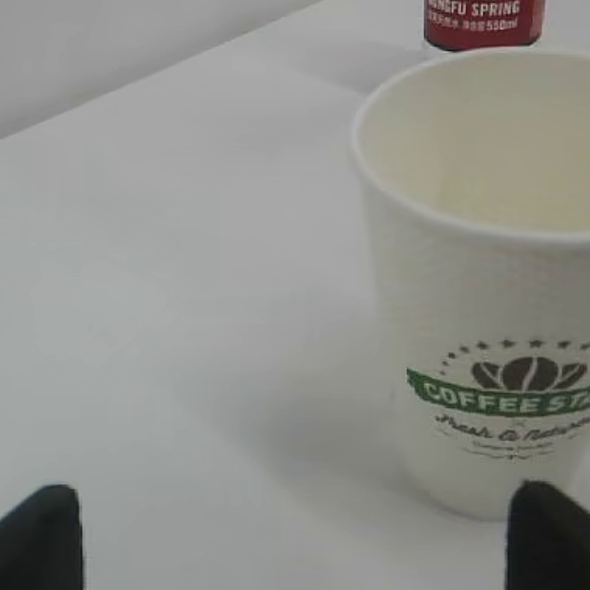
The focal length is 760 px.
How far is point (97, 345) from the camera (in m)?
0.31
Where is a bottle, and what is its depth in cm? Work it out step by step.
Position in the image: (461, 19)
Edge pixels: (426, 21), (542, 21)
Size in pixels = 542 - 426 = 116 px
Actual size ≈ 6.3 cm
Distance = focal length · actual size / size in pixels = 760 · 6.3 / 116 = 41.3 cm
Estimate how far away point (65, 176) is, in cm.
41.4
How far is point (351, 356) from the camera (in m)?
0.29
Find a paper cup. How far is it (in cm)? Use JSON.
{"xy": [545, 187], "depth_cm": 21.9}
